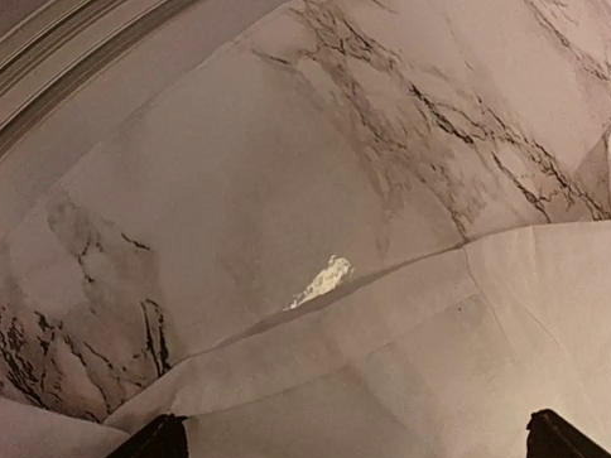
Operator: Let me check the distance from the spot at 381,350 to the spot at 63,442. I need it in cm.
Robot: 9.3
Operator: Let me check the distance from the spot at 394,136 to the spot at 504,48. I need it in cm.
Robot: 7.7
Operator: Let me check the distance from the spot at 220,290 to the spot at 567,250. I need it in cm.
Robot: 13.2
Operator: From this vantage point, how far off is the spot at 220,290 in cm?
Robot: 11.1
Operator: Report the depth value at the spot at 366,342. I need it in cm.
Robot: 12.1
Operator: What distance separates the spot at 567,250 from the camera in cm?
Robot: 14.7
